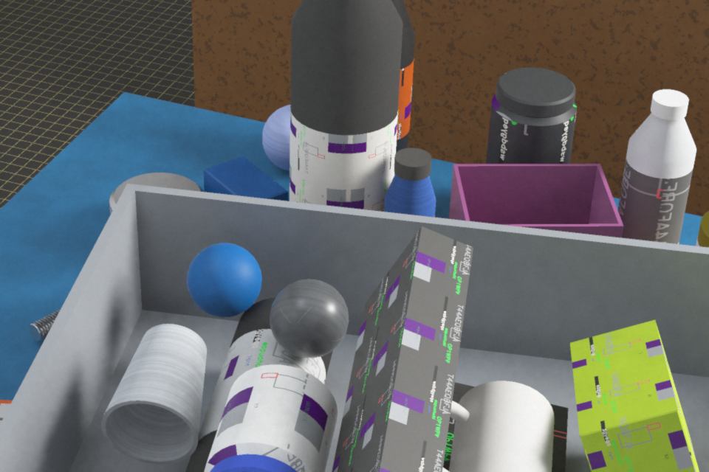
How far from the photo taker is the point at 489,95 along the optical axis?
1621 millimetres

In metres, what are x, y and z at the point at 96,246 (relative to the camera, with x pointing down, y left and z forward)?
(0.008, 0.191, 1.103)

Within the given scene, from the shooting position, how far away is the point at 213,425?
1.015m

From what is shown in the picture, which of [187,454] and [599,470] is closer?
[599,470]

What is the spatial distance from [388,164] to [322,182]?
2.24 inches

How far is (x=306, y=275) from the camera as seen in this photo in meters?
1.189

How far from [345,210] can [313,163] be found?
6.8 centimetres

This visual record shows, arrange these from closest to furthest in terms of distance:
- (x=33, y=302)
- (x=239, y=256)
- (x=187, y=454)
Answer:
(x=187, y=454), (x=239, y=256), (x=33, y=302)

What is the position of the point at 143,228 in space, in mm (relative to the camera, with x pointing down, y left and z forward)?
(-6, 168, 1188)

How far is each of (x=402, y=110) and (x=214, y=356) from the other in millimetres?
337

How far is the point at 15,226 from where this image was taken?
1337mm

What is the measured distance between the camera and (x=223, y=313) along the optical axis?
111.8cm

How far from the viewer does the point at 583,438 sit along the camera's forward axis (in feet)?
3.069

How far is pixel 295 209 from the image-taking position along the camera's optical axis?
1156 mm

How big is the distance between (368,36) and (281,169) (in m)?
0.316

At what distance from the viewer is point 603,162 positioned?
63.58 inches

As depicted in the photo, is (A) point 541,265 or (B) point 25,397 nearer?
(B) point 25,397
